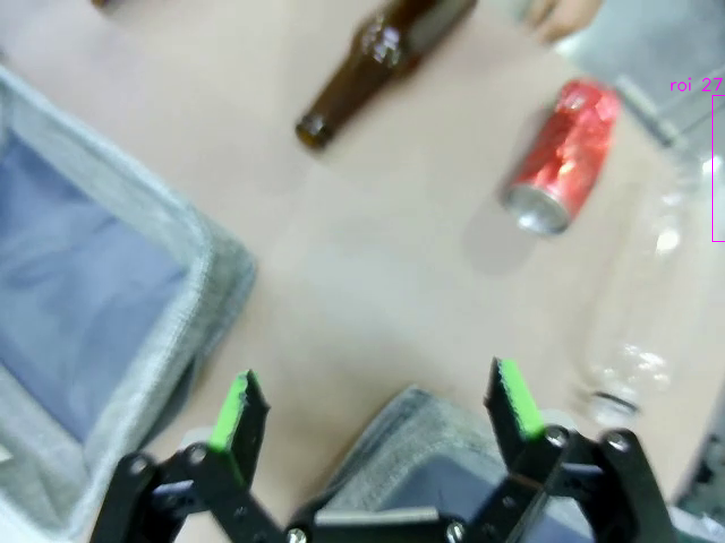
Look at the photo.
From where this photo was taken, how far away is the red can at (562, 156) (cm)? about 25.9 cm
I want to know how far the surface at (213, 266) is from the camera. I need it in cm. about 16.9 cm
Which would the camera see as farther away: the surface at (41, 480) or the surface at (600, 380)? the surface at (600, 380)
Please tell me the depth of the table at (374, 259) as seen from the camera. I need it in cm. about 27.8 cm
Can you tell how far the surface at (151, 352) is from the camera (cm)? about 24.6 cm
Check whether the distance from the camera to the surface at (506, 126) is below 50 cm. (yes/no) yes
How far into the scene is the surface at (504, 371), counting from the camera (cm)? about 12.7 cm
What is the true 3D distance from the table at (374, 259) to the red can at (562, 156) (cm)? about 15.3 cm
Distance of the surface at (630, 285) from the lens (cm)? about 30.4 cm
